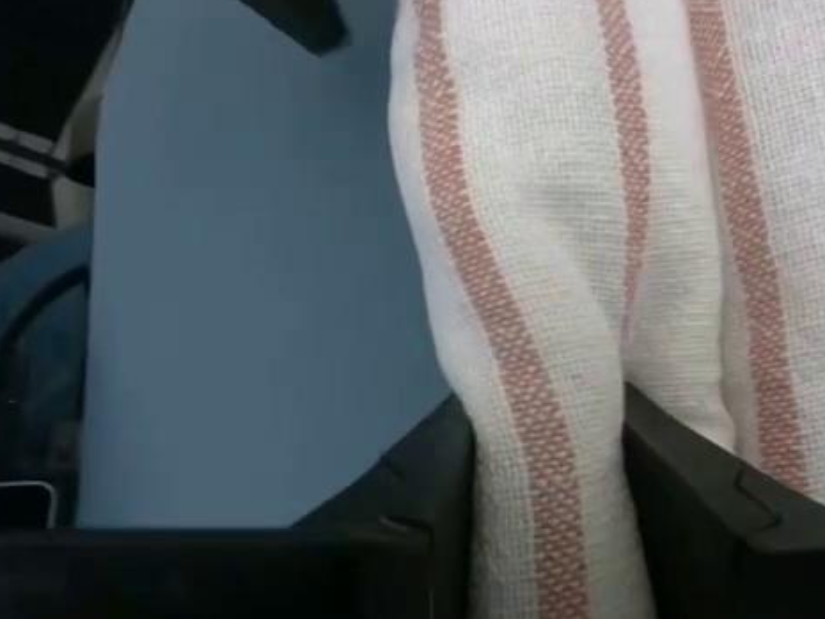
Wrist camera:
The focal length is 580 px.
Query: Sideways distance, fingertips to the cloth at (785, 263)?
Result: 4.6 centimeters to the right
Query: What's the image-vertical offset of the cloth at (785, 263) from the gripper's line in the wrist camera?
Result: 2.5 centimeters up
Query: tcp to the cloth at (785, 263) along the approach axis, how far
Result: 1.3 centimeters
